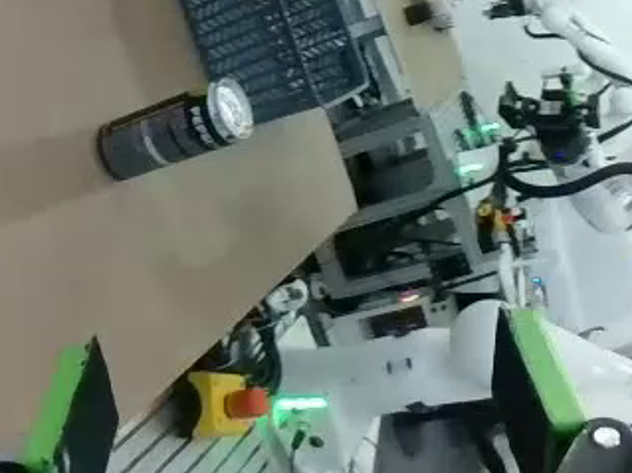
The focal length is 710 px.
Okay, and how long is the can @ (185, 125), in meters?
Looks like 0.147 m.
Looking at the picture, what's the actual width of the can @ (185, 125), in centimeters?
I'd say 5.3 cm.
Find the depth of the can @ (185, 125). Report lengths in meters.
0.595 m, roughly.
